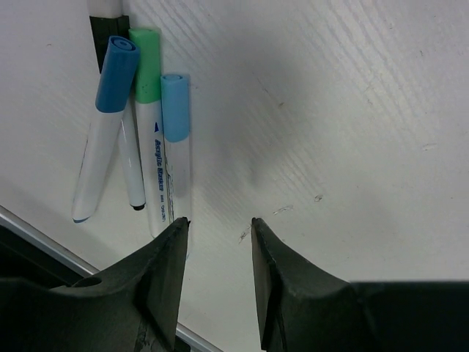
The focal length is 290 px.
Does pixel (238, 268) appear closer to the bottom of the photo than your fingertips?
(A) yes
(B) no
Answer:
A
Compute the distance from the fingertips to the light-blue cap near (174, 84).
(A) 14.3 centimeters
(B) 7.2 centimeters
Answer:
B
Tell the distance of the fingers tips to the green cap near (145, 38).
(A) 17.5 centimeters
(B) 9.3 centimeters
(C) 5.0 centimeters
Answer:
B
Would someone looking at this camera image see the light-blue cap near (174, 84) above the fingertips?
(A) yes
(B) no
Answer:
A
